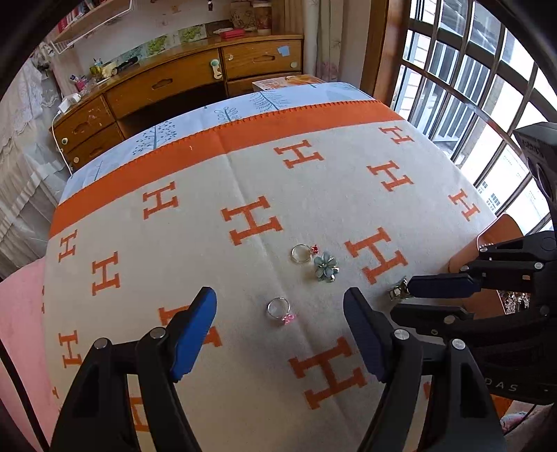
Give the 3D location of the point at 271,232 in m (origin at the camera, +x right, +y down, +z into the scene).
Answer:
(-0.005, -0.003, 0.191)

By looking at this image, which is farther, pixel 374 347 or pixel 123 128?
pixel 123 128

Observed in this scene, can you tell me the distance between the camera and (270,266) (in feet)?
0.575

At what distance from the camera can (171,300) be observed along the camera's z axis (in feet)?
0.531

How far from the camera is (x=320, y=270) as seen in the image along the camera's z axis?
17.0 centimetres

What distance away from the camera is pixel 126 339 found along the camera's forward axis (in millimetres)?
142

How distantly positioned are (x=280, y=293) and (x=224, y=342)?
0.059 metres

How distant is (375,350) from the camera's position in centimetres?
6.9

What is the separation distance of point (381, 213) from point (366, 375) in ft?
0.497

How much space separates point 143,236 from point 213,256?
88 millimetres

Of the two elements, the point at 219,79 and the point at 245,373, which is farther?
the point at 219,79

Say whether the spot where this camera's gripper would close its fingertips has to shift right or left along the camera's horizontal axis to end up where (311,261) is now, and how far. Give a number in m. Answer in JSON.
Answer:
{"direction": "right", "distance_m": 0.029}

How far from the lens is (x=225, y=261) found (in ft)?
0.586

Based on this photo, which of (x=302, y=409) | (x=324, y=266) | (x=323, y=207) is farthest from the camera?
(x=323, y=207)

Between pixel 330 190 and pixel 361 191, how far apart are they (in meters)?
0.035

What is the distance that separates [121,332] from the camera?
145 millimetres

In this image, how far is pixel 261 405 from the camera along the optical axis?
0.393ft

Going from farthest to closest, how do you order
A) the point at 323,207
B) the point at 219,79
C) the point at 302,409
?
the point at 219,79 → the point at 323,207 → the point at 302,409

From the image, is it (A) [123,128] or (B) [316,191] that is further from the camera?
(A) [123,128]

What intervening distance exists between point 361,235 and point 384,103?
2.661 ft

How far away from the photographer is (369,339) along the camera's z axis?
0.077m

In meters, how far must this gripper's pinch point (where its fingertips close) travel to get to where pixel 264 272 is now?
0.044

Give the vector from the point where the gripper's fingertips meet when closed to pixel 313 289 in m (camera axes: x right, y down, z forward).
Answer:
(0.029, 0.008, 0.034)

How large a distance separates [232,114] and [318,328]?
0.335 m

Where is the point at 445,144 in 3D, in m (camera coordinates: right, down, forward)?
(1.420, -0.774, 1.265)

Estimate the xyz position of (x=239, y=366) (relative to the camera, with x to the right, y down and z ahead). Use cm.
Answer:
(-2.8, 9.7, 13.6)

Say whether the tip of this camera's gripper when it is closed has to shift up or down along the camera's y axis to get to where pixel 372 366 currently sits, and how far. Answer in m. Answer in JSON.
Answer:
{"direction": "down", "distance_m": 0.018}
